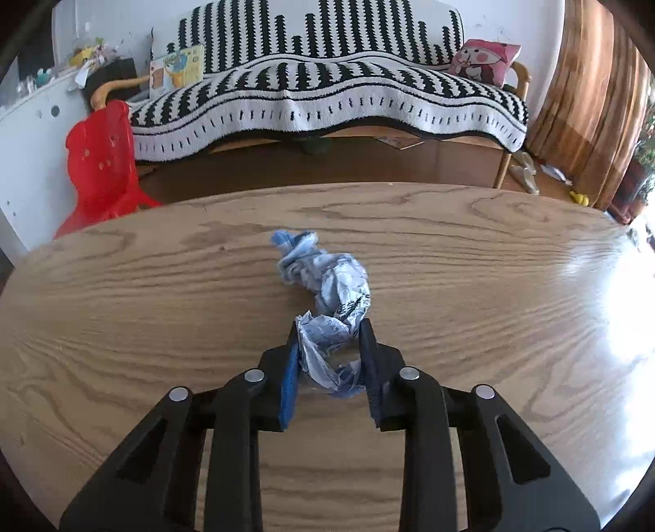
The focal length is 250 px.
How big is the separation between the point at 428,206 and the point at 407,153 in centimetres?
116.1

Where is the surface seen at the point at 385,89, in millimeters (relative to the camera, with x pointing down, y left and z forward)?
(-492, -162, 567)

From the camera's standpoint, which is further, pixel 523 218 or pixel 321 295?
pixel 523 218

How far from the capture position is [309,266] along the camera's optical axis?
0.410 feet

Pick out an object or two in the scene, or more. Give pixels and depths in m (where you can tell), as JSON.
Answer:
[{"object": "round wooden table", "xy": [491, 295], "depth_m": 0.140}, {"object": "black-and-white striped blanket", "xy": [328, 82], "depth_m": 0.556}, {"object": "crumpled blue-and-white wrapper", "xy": [328, 287], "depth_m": 0.115}, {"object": "red plastic chair", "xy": [102, 164]}]

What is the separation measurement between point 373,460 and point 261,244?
0.149 m

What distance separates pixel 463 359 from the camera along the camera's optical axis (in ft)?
0.380

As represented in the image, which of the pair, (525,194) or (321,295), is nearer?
(321,295)

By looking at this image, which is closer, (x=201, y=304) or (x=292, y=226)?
(x=201, y=304)

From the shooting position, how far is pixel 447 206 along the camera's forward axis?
0.645 ft

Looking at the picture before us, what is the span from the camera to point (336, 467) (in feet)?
0.281

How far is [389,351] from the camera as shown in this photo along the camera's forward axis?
3.60 inches

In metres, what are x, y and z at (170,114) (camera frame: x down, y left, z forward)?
(-0.443, 0.463, 0.534)

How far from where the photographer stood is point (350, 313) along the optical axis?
113 millimetres

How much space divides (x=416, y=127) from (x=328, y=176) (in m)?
0.473

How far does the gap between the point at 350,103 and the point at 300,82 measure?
0.151m

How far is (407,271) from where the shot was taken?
0.506 ft

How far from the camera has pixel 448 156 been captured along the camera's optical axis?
117.3 cm
